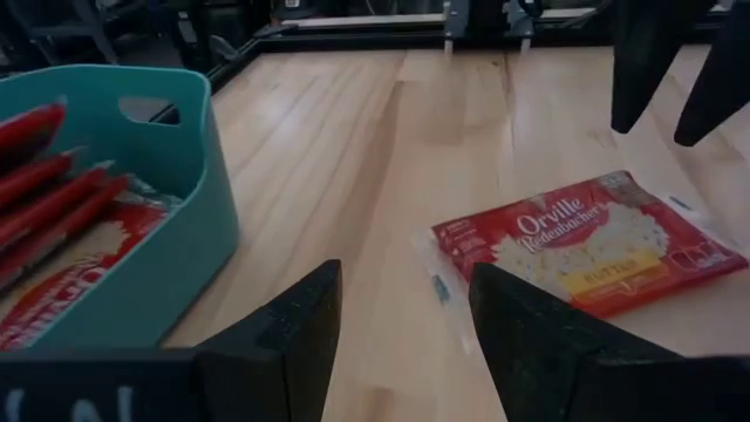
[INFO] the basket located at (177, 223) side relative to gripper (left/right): left
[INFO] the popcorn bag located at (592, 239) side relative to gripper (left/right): right
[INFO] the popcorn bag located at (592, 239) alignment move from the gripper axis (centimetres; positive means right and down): 13.4, 4.7
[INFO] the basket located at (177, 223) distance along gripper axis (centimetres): 9.7
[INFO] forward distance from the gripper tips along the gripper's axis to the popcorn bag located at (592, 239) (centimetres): 13.8
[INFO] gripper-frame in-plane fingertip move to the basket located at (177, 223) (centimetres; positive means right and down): -12.1, 2.0
